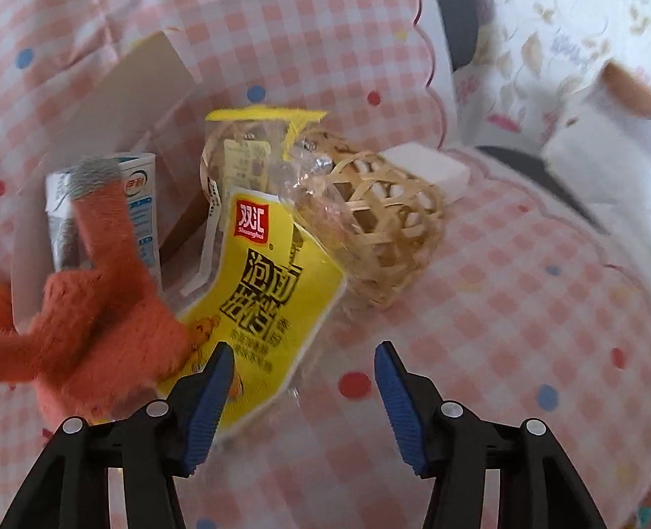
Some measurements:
1. What is the true 3D distance from the orange cloth at <102, 332> to the yellow wrapper at <266, 292>? Use m. Answer in a sentence.
The distance from the orange cloth at <102, 332> to the yellow wrapper at <266, 292> is 0.084 m.
2. How far is the woven basket at <380, 233> from me, looking through this camera? Use m. Answer in a sentence.
The woven basket at <380, 233> lies at roughly 0.122 m from the camera.
3. Depth reading at the yellow wrapper at <266, 292>? Use m. Answer in a sentence.
By my estimate, the yellow wrapper at <266, 292> is 0.145 m from the camera.
4. Please report the distance between the lens and the orange cloth at <102, 332>. Use m. Answer in a sentence.
The photo places the orange cloth at <102, 332> at a depth of 0.114 m.
5. What's the distance between the woven basket at <380, 233> and pixel <296, 301>? Use m. Answer in a sentence.
distance from the woven basket at <380, 233> to pixel <296, 301> is roughly 0.047 m
6. Is pixel <330, 526> more than 0.05 m from where the picture was taken? Write 1 for yes and 0 for no.
1
7. What's the depth to pixel <556, 325>? Use m. Tell me briefly.
The camera sees pixel <556, 325> at a depth of 0.144 m.
